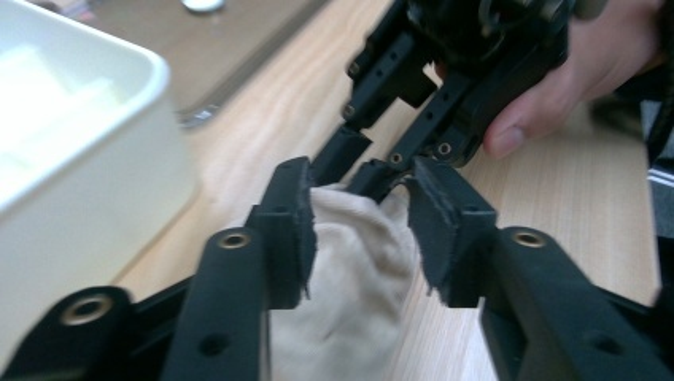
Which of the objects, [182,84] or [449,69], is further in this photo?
[182,84]

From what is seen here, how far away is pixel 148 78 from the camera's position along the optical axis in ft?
0.520

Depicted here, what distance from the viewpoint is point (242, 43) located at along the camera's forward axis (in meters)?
0.296

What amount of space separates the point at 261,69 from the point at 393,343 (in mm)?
223

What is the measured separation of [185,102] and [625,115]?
1.068 ft

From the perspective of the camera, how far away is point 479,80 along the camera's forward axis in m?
0.142

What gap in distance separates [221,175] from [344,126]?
84 mm

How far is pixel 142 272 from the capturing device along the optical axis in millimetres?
174

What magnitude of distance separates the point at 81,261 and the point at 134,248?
1.10 inches

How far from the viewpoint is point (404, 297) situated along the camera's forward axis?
0.163m

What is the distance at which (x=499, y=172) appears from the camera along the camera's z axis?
21.9 centimetres

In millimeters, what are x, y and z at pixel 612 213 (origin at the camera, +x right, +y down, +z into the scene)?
(163, 13, 202)

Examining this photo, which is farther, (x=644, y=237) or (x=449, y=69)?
(x=644, y=237)

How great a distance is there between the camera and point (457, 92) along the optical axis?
0.144 metres

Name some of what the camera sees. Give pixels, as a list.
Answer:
- sock (358, 278)

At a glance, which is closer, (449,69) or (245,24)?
(449,69)

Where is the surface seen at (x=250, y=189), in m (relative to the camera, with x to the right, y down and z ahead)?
(-0.052, -0.001, 0.206)

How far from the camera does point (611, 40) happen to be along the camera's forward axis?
153mm
